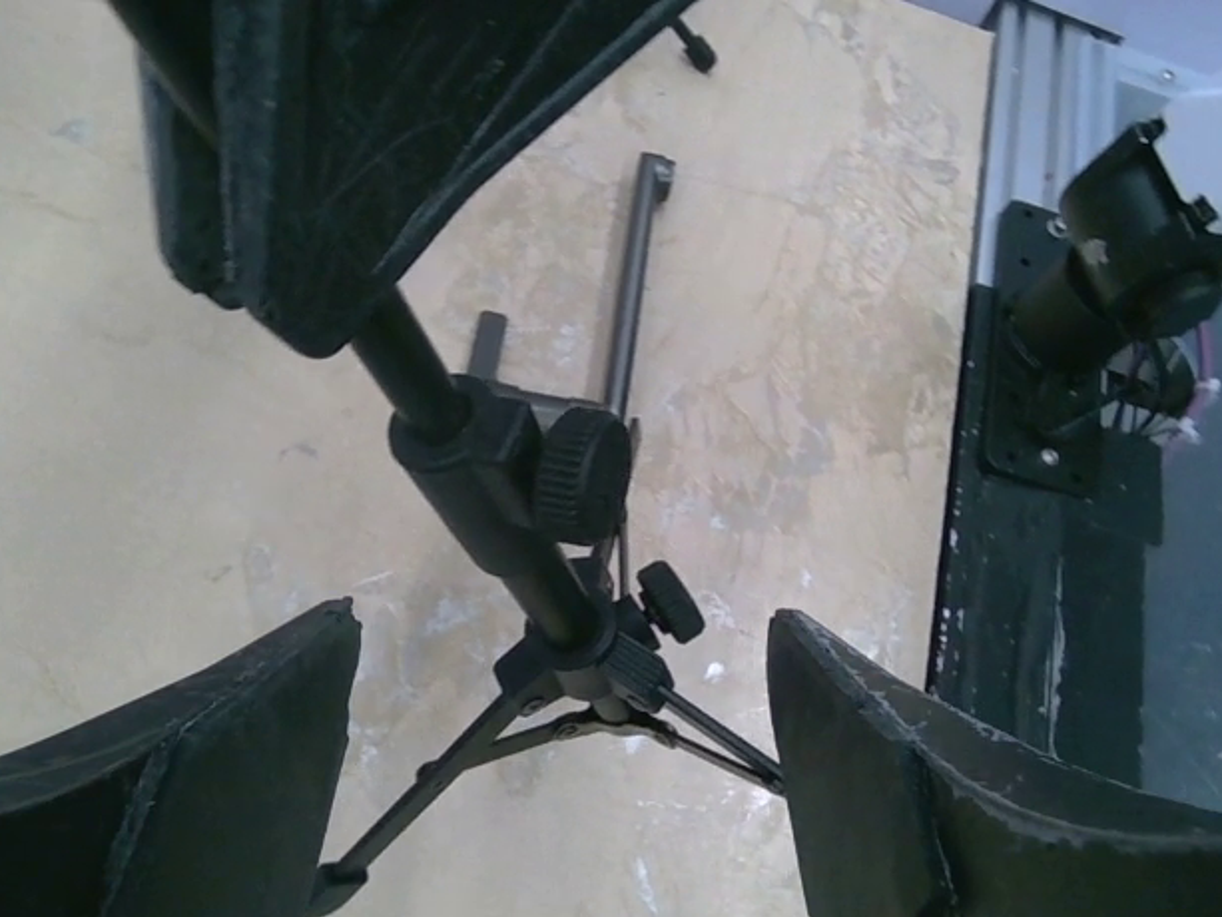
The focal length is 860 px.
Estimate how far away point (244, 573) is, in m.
0.395
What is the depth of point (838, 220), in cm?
53.7
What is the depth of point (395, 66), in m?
0.088
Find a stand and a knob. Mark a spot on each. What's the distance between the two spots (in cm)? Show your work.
Stand: at (523, 483), depth ≈ 13.8 cm
Knob: at (581, 483), depth ≈ 13.2 cm
Offset across the image ≈ 1.0 cm
Depth offset = 13.8 - 13.2 = 0.6 cm
Straight-line distance = √(offset across the image² + depth offset²) = √(1.0² + 0.6²) = 1.2 cm
